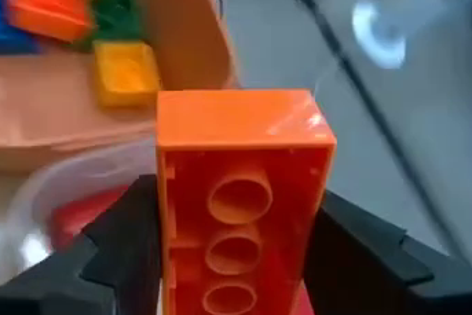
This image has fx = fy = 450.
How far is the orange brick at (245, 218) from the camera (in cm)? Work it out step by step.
True size ~ 3.0 cm
Edge pixels: (160, 218), (314, 218)
Apparent size = 314 - 160 = 154 px
Distance = focal length * true size / apparent size = 450 * 3.0 / 154 = 8.8 cm
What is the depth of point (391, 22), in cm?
171.3
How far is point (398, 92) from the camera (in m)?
1.750
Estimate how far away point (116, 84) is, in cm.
26.0
